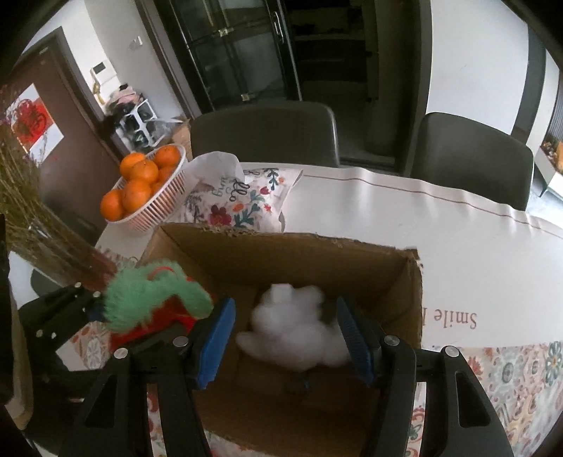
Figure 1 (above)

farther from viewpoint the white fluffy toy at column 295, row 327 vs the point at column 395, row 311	the white fluffy toy at column 295, row 327
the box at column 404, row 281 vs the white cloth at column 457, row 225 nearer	the box
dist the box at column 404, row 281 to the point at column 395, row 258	1.9 centimetres
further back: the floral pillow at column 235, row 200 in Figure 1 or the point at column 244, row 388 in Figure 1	the floral pillow at column 235, row 200 in Figure 1
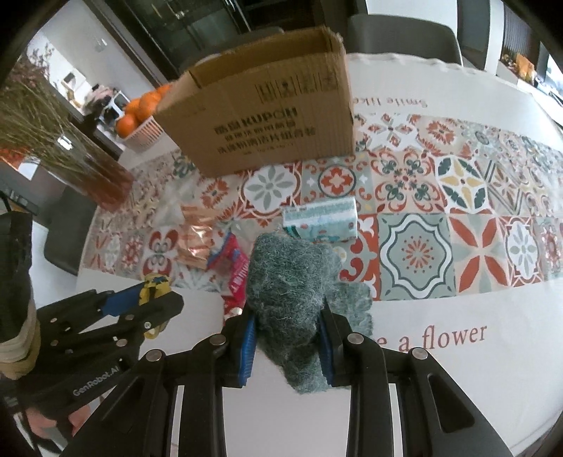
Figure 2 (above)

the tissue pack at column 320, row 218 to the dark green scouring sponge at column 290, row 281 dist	11.8 centimetres
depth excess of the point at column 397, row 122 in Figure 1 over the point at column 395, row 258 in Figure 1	98.6 centimetres
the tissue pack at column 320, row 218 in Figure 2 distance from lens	20.0 centimetres
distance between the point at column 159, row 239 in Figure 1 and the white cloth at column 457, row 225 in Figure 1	44.0 centimetres
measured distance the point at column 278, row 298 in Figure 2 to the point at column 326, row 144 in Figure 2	23.2 centimetres
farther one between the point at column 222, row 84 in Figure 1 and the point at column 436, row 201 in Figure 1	the point at column 222, row 84 in Figure 1
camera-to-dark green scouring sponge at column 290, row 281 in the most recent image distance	9.3 centimetres
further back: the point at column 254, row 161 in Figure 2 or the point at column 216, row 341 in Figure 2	the point at column 254, row 161 in Figure 2
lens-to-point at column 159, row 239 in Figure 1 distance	19.5 centimetres
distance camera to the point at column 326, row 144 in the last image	25.7 centimetres
